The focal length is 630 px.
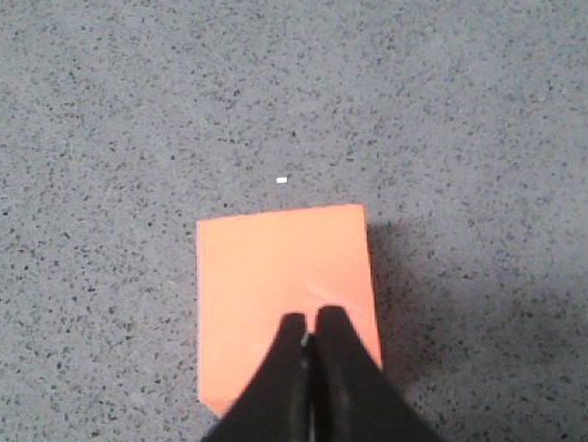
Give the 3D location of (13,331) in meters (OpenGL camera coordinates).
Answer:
(-0.119, -0.047, -0.279)

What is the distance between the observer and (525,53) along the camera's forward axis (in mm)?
321

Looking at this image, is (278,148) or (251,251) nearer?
(251,251)

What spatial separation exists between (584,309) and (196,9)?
9.83 inches

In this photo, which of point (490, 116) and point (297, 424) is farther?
point (490, 116)

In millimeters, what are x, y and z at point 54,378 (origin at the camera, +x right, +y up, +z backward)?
(-98, -64, -268)

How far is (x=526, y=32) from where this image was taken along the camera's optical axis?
1.071 ft

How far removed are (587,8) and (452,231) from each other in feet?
0.503

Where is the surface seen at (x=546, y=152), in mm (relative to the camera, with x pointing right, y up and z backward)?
(119, 32, -295)

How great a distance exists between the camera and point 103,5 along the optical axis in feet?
1.173

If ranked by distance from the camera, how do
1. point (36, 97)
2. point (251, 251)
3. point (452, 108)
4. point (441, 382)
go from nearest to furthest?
point (251, 251), point (441, 382), point (452, 108), point (36, 97)

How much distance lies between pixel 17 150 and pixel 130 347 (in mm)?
122

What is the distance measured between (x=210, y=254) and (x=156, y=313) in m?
0.069

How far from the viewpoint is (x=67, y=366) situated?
27.0 cm

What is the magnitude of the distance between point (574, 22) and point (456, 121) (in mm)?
91

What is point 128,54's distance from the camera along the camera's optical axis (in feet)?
1.119

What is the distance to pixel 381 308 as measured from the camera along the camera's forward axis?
0.884 feet

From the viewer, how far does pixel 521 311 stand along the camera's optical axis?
26.4 centimetres

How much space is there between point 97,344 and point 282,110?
5.48 inches

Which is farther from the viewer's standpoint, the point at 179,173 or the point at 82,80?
the point at 82,80

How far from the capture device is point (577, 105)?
1.000 feet

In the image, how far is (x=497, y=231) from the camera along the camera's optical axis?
0.919 feet

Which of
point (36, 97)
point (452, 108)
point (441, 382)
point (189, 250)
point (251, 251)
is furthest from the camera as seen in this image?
point (36, 97)
